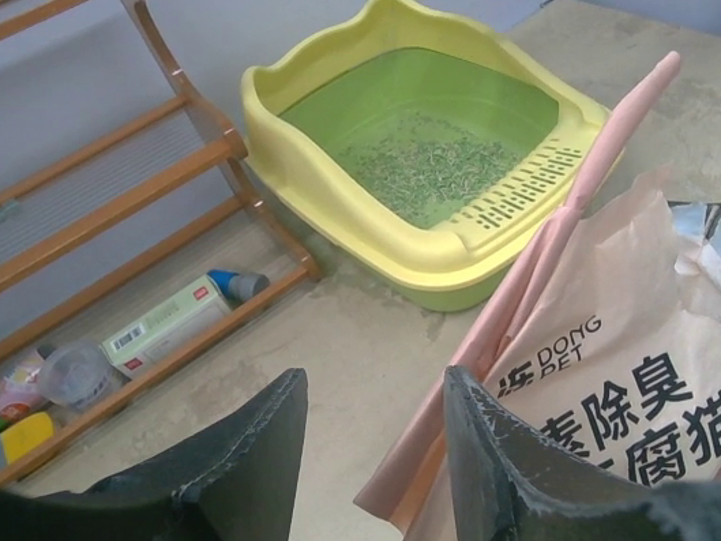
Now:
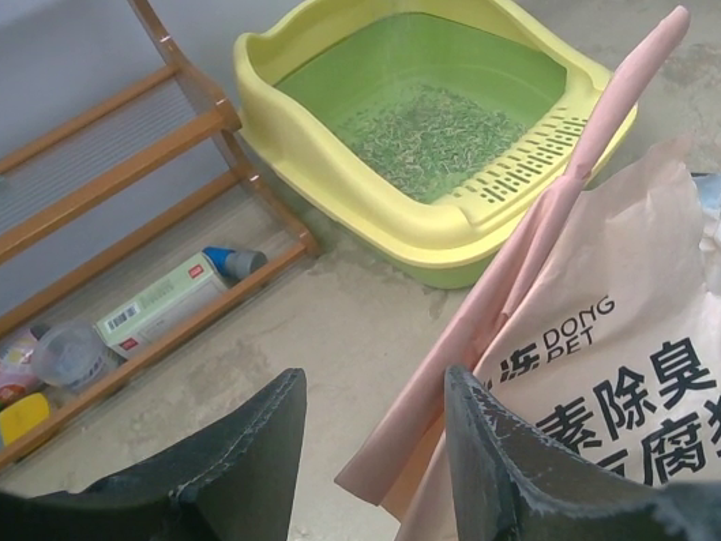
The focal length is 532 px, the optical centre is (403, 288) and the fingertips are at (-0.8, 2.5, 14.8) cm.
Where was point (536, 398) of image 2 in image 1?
[529, 412]
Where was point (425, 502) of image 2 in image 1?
[429, 510]
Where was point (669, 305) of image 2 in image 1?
[649, 323]
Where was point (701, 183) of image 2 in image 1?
[684, 211]
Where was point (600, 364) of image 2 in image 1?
[587, 379]
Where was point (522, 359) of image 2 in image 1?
[518, 376]
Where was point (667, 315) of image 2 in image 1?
[647, 332]
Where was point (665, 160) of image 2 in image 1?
[648, 189]
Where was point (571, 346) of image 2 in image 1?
[562, 363]
